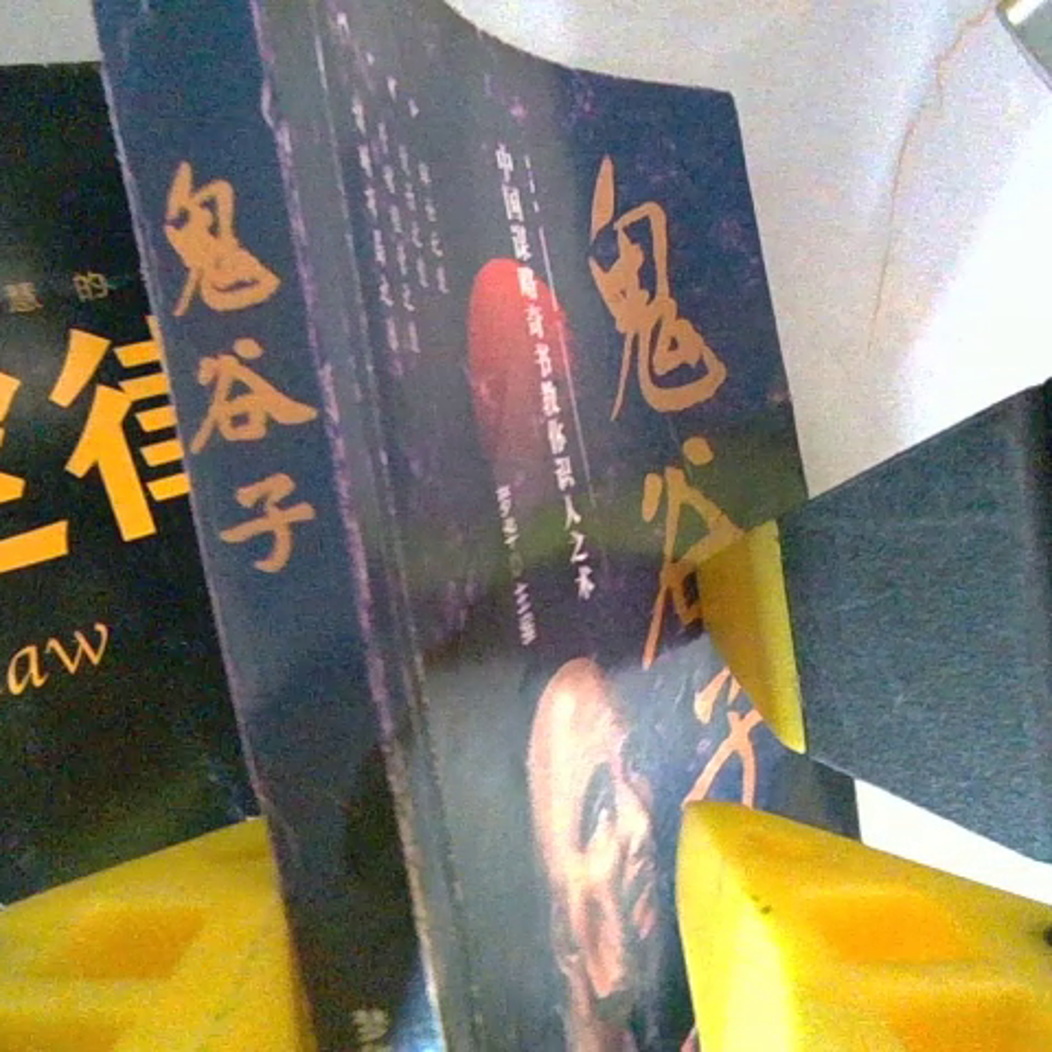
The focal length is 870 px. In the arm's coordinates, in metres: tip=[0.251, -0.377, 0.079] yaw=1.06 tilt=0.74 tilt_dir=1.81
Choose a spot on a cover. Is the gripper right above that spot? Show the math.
Cover: pixel (20, 728)
Where the gripper would land: (346, 760)
Offset right in the image ~ -0.044 m
Offset up in the image ~ 0.011 m
Image right, in the arm's axes = (cos(yaw), sin(yaw)) = (cos(1.06), sin(1.06)) = (0.489, 0.872)
Image up, in the arm's axes = (-sin(yaw), cos(yaw)) = (-0.872, 0.489)
Move = offset right * image right + offset up * image up = -0.044 * (0.489, 0.872) + 0.011 * (-0.872, 0.489) = (-0.031, -0.033) m
Target = tip + move = (0.251, -0.377) + (-0.031, -0.033) = (0.220, -0.410) m
Length of the move = sqrt((-0.031)**2 + (-0.033)**2) = 0.045 m
Lined up (within 0.02 m)? 0.045 >= 0.02, so no
